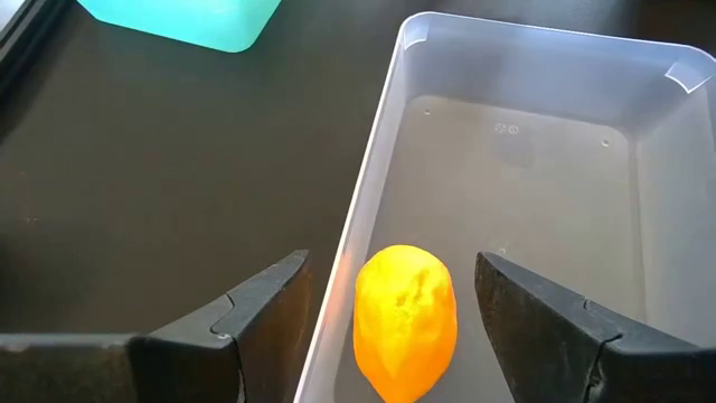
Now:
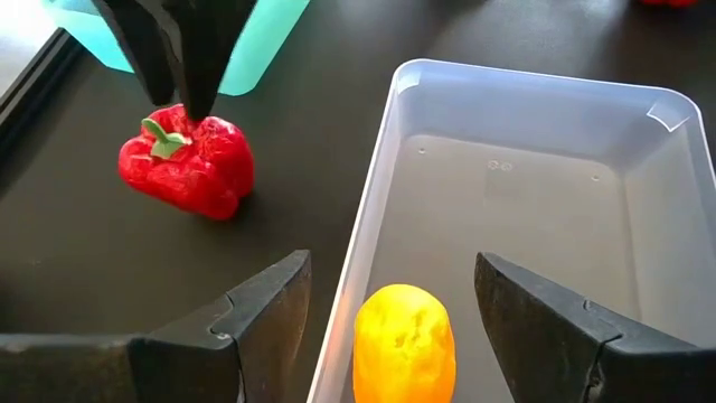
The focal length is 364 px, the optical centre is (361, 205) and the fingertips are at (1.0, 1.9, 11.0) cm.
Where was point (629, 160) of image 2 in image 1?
[642, 125]
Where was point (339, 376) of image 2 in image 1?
[340, 333]
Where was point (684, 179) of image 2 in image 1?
[699, 143]
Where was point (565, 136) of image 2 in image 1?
[577, 98]
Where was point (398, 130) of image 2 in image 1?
[403, 90]
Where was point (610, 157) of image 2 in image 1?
[622, 121]
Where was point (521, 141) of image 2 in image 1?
[531, 104]
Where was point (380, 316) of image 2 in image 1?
[382, 276]
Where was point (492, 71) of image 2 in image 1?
[505, 25]
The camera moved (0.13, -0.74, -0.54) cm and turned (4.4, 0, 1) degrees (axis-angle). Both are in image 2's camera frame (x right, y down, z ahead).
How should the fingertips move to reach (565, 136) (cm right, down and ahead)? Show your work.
Match in image 1: (577, 98)
Lens distortion: small
Without the rotation = (577, 98) rotated by (-4.4, 0, -1) degrees = (571, 124)
Disparity in y = 124 - 136 = -12 px
Pixels from centre = 124 - 205 = -81 px
Depth = (focal length * move down - pixels from centre * move ahead) / disparity = (364 * (-0.74) - (-81) * (-0.54)) / (-12) = (-269.36 - 43.74) / (-12) = -313.1 / (-12) = 26.1 cm
Right of the camera: about 14.8 cm
Down from the camera: about -5.0 cm
From the fingertips = (right, down, depth) - fingertips = (14.8, -5.0, 26.1) - (1.0, 1.9, 11.0) = (13.8, -6.9, 15.1) cm
Between the fingers? no
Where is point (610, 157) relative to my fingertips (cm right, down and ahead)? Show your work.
Match in image 1: (622, 121)
Lens distortion: small
Without the rotation = (622, 121) rotated by (-4.4, 0, -1) degrees = (617, 146)
Disparity in y = 146 - 157 = -11 px
Pixels from centre = 146 - 205 = -59 px
Depth = (focal length * move down - pixels from centre * move ahead) / disparity = (364 * (-0.74) - (-59) * (-0.54)) / (-11) = (-269.36 - 31.86) / (-11) = -301.22 / (-11) = 27.4 cm
Right of the camera: about 19.0 cm
Down from the camera: about -3.7 cm
From the fingertips = (right, down, depth) - fingertips = (19.0, -3.7, 27.4) - (1.0, 1.9, 11.0) = (18.0, -5.6, 16.4) cm
Between the fingers? no
